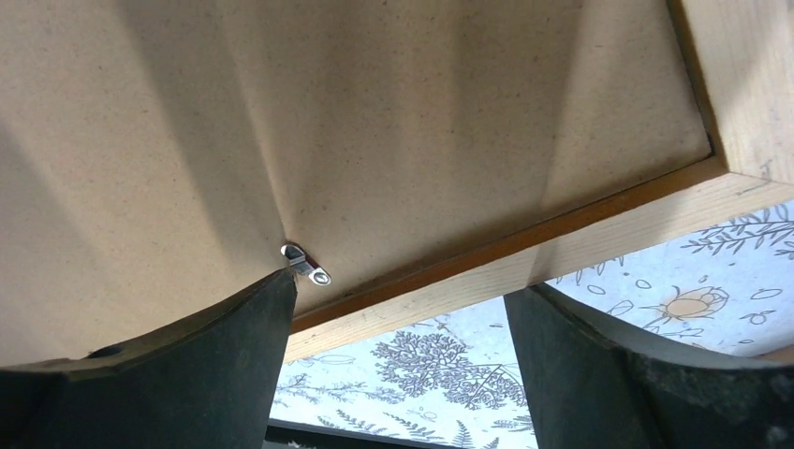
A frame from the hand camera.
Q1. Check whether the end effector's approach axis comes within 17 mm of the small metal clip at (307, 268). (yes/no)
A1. no

